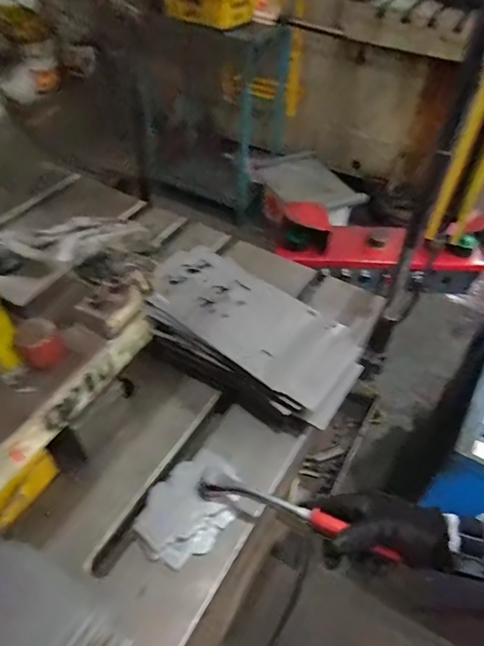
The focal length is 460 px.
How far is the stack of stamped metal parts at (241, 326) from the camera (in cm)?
65.1
